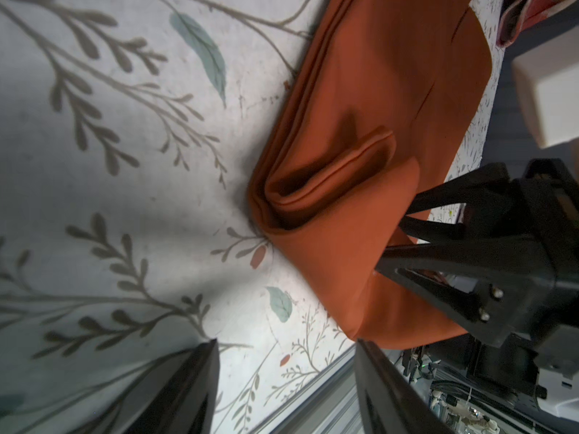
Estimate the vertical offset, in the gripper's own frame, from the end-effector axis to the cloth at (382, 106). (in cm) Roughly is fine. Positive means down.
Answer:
-8
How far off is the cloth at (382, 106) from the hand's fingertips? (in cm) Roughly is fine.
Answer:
15
